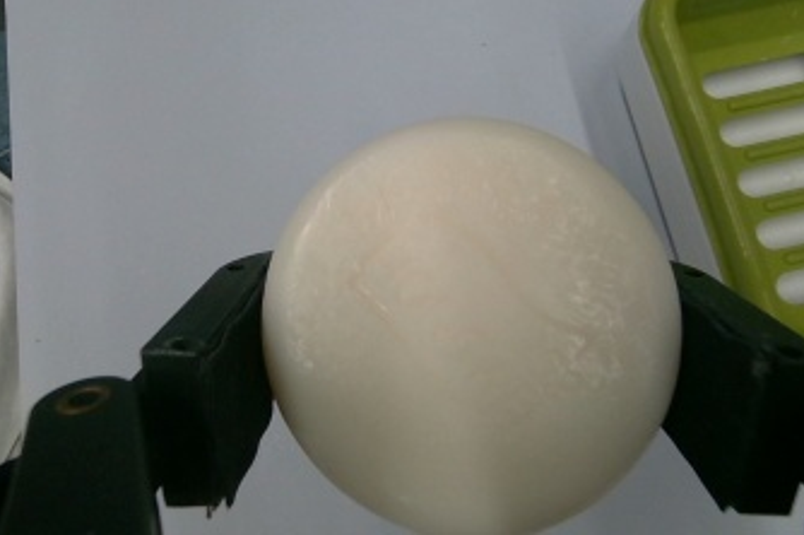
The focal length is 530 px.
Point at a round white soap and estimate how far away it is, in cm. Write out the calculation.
Position in the image: (473, 314)
Endpoints: (266, 339), (677, 314)
Size in pixels = √((677 - 266)² + (339 - 314)²) = 412 px
Actual size ≈ 6.0 cm
Depth = focal length × actual size / size in pixels = 530 × 6.0 / 412 = 7.7 cm
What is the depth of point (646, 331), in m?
0.07
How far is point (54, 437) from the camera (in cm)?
5.7
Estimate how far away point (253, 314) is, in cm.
7.9
